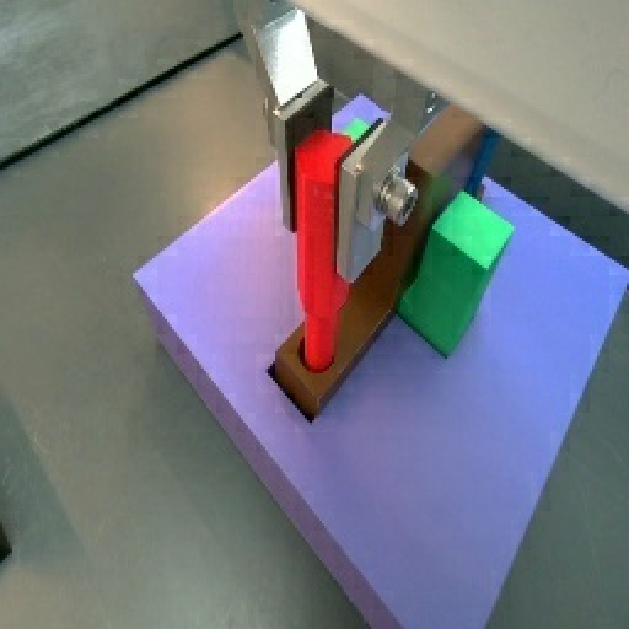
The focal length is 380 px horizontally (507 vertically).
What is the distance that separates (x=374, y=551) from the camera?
0.552ft

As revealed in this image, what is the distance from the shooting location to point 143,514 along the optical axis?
224mm

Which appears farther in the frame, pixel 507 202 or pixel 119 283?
pixel 119 283

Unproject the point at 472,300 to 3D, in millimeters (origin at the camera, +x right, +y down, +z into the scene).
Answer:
(82, -5, 189)

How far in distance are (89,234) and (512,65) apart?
0.344 m

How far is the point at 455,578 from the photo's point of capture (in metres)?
0.164

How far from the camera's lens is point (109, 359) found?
271 mm

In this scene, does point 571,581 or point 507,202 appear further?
point 507,202

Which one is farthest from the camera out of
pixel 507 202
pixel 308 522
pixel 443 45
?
pixel 507 202

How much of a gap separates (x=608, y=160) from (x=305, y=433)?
156 millimetres

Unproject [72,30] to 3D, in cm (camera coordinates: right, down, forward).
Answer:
(-24.1, -21.8, 38.9)

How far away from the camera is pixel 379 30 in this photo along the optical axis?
7.6cm

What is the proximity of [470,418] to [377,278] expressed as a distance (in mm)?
73

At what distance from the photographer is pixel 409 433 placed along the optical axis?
194 millimetres

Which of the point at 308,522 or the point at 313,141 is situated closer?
the point at 313,141

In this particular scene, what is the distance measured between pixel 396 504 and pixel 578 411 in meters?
0.170

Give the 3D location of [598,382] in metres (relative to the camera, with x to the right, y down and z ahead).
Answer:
(0.210, 0.037, 0.274)

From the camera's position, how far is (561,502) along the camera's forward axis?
9.22 inches

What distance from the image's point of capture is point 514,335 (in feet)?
0.737

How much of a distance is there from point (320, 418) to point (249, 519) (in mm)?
71

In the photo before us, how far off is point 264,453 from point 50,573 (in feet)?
0.431

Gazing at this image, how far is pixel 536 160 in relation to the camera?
13.00 inches

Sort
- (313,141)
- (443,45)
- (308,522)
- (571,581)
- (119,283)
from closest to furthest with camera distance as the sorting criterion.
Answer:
(443,45) < (313,141) < (308,522) < (571,581) < (119,283)
